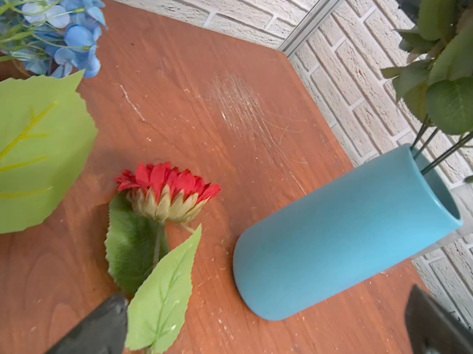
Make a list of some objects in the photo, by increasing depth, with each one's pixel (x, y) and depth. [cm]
- blue vase: [374, 217]; 22.2 cm
- red artificial flower: [160, 192]; 24.5 cm

